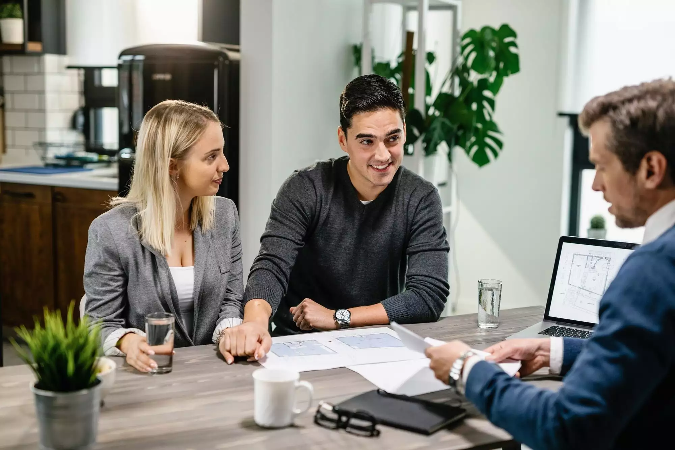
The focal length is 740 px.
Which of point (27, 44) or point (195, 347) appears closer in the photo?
point (195, 347)

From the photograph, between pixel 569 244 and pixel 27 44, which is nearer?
pixel 569 244

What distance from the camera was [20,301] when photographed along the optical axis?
4312 millimetres

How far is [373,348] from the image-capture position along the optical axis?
1.72 m

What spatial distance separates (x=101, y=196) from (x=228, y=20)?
1157 millimetres

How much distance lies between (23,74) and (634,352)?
4.55m

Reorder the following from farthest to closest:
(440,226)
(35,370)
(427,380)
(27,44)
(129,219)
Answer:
(27,44), (440,226), (129,219), (427,380), (35,370)

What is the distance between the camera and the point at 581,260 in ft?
6.44

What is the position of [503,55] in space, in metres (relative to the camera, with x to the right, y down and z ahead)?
(0.82, -0.84, 3.66)

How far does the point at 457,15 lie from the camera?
3.89 meters

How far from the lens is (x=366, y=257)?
2.27 meters

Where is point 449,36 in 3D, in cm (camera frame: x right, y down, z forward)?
(70, -117, 458)

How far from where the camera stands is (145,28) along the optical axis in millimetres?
4336

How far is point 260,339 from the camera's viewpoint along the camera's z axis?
165 cm

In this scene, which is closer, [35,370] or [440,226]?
[35,370]

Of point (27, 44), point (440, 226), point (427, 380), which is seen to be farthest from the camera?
point (27, 44)

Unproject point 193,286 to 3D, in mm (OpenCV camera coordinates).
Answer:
(-387, 166, 1981)

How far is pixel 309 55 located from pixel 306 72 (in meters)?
0.08

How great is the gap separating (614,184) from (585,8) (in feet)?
10.5

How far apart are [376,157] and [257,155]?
4.69 feet

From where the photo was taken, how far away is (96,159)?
4.55 m

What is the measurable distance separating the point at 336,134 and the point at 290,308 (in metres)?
1.76

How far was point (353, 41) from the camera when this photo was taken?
12.8ft
